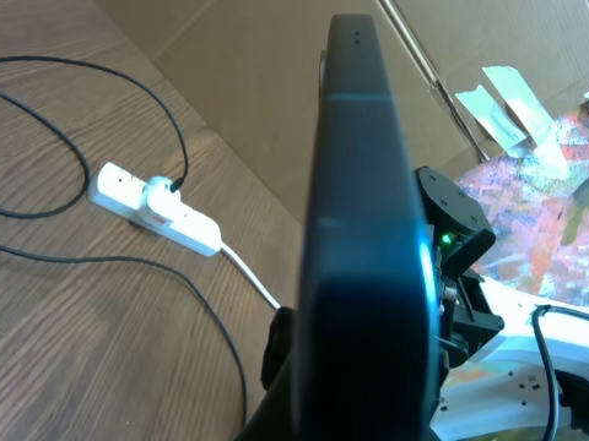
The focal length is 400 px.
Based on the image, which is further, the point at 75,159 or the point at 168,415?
the point at 75,159

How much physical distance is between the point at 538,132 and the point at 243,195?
2.089ft

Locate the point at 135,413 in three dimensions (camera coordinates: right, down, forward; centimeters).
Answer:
(-16.4, 20.1, 42.3)

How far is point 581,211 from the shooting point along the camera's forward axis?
2.940ft

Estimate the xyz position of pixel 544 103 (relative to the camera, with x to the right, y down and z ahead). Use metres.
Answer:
(0.511, -0.240, 0.776)

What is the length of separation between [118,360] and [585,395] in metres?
0.494

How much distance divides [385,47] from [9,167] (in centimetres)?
64.0

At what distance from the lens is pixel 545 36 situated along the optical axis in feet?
2.340

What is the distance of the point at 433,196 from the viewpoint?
0.240 m

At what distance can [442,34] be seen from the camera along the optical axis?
736 millimetres

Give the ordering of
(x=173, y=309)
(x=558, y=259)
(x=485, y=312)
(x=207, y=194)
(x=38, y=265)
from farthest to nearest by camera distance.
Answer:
(x=558, y=259) > (x=207, y=194) > (x=173, y=309) > (x=38, y=265) > (x=485, y=312)

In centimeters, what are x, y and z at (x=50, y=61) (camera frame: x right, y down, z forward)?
(-35.3, -23.1, 60.1)

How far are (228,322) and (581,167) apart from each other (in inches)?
32.33

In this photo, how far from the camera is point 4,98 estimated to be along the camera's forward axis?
19.91 inches

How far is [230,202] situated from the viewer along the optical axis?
781 millimetres

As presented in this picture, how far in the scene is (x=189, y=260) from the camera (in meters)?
0.609

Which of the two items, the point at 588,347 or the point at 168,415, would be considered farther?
the point at 168,415

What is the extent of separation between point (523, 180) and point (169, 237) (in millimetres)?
766

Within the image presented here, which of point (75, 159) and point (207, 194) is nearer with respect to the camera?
point (75, 159)

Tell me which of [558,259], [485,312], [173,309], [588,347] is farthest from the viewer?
[558,259]

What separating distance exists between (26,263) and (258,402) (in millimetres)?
338

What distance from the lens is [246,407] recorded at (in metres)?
0.541

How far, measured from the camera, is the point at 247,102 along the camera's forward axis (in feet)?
2.763
